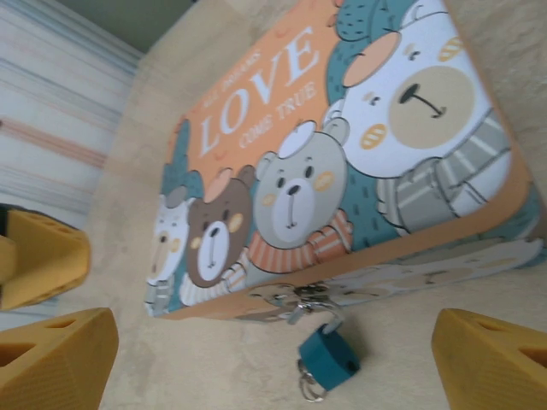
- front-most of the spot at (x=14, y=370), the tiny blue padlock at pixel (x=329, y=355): The spot at (x=14, y=370)
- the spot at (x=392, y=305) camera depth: 15.5 centimeters
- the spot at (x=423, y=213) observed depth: 8.2 centimeters
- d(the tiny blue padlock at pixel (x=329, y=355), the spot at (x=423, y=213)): 9.2 centimeters
